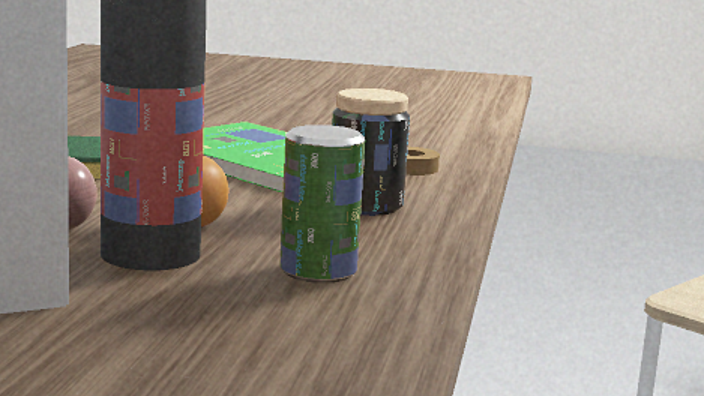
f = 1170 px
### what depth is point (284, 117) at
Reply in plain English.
Depth: 164.6cm.

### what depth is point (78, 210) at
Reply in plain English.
Depth: 104.4cm.

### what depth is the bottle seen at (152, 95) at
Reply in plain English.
Depth: 94.0cm.

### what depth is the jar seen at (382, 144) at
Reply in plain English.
Depth: 116.0cm.

